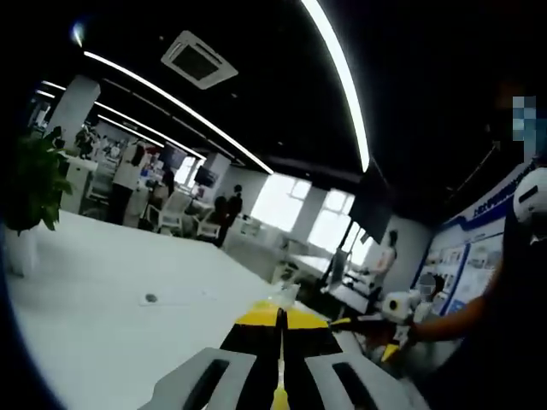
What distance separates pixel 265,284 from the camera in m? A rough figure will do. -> 0.96
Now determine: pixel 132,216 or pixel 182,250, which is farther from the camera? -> pixel 132,216
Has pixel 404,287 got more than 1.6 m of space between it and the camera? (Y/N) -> Y
